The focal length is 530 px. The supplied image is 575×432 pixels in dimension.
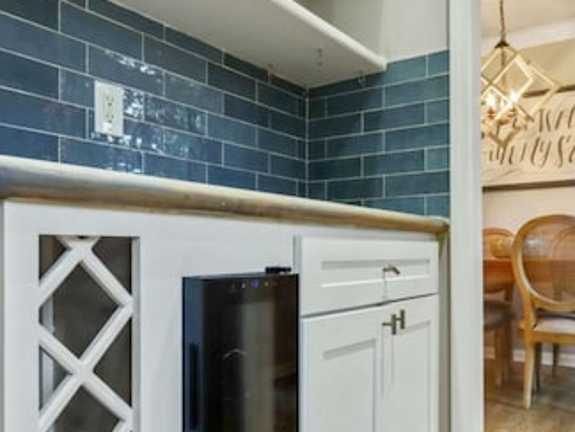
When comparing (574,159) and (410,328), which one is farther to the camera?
(574,159)

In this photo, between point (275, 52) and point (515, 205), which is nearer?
point (275, 52)

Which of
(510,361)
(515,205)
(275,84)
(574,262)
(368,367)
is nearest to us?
(368,367)

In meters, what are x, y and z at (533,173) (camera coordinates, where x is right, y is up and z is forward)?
(1.75, 0.29, 3.79)

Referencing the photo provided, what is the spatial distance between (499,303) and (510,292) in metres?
0.36

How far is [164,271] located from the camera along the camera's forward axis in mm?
788

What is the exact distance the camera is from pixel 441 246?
1.68m

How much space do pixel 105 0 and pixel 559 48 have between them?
3.42m

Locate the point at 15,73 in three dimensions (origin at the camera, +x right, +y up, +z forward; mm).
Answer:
(-581, 299, 1176)

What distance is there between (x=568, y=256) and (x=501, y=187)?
1.46 meters

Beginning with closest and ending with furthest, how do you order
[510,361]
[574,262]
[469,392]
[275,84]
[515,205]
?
1. [469,392]
2. [275,84]
3. [574,262]
4. [510,361]
5. [515,205]

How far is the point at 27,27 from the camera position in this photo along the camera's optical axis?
121cm

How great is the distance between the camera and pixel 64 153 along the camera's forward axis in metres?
1.25

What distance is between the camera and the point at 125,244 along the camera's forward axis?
0.75m

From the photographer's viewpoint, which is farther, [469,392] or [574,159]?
[574,159]

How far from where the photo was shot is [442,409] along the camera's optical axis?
166cm

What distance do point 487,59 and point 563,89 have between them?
2.45ft

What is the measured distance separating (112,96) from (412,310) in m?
0.97

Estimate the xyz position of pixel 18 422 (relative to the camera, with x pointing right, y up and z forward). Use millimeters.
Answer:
(-309, -238, 603)

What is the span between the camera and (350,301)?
48.1 inches

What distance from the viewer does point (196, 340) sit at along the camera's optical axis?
2.66ft

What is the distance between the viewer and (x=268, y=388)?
0.94 metres

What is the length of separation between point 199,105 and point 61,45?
0.43m
